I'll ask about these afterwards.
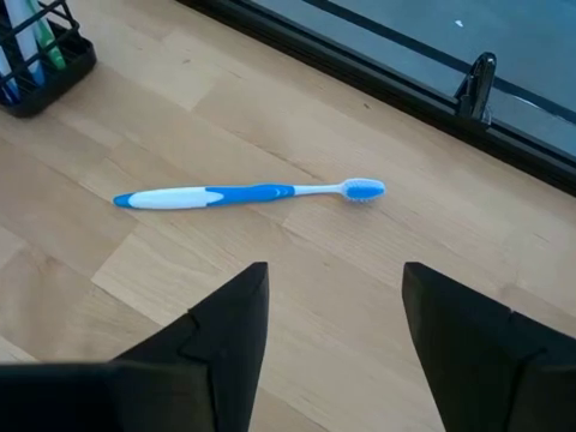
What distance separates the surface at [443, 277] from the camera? roughly 9.1cm
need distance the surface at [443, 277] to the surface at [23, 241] roughly 25.1cm
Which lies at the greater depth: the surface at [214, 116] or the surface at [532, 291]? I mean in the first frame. the surface at [214, 116]
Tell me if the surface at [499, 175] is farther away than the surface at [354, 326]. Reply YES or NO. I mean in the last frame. YES
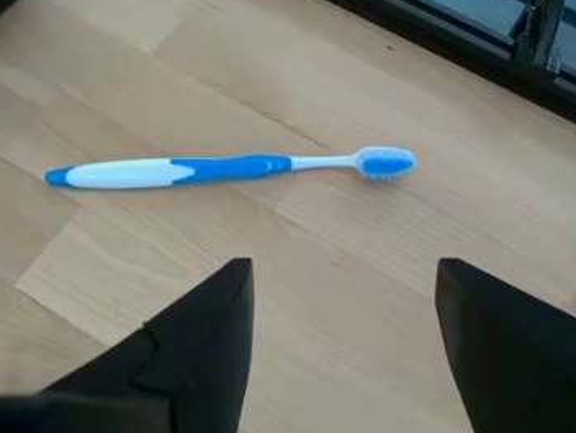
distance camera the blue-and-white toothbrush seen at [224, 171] roughly 26.3cm
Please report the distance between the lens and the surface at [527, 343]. roughly 7.2cm
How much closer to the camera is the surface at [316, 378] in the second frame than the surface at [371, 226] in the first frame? 3.7cm
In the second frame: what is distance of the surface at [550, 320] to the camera roughly 7.6cm
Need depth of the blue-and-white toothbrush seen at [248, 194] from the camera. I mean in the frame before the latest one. roughly 26.4cm
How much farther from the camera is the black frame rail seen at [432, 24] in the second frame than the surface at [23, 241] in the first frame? 6.5cm
